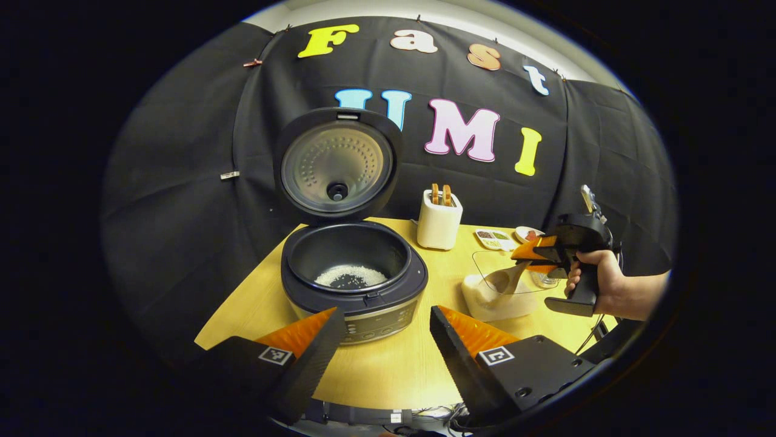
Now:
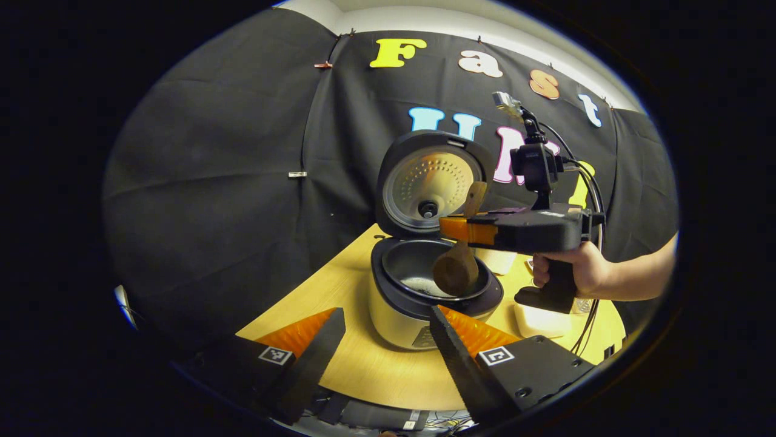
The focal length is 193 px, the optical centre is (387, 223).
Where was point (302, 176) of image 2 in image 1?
[234, 176]
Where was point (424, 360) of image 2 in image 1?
[363, 354]
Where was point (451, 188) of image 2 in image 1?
[359, 165]
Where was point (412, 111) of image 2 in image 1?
[338, 95]
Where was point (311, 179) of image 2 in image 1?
[245, 178]
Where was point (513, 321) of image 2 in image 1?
[464, 301]
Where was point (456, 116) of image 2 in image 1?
[384, 94]
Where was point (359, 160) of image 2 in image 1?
hidden
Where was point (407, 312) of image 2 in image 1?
[310, 307]
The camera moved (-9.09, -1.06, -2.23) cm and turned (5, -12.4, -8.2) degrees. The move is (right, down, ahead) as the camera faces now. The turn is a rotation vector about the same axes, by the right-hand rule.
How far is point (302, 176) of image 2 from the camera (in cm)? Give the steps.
Same point in image 1: (234, 176)
Lens distortion: too large to triangulate
Estimated depth ~ 81.4 cm
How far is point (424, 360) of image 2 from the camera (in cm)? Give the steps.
Same point in image 1: (363, 354)
Lens distortion: too large to triangulate
Estimated depth ~ 25.3 cm
